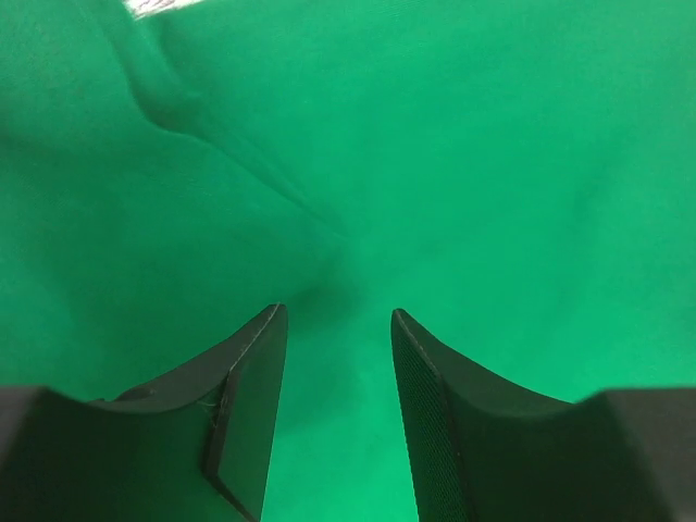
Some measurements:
1. What is the depth value of the surface at (480, 216)? Tell me briefly.
About 18.2cm.
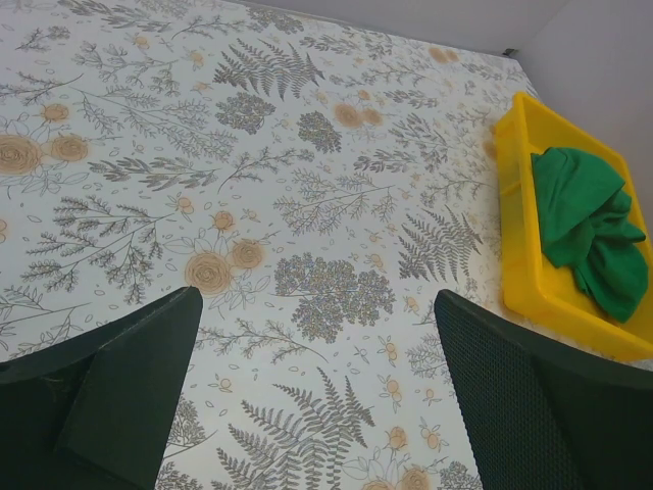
2. What is the depth value of the surface at (250, 357)? Tell me briefly.
About 32.8cm.
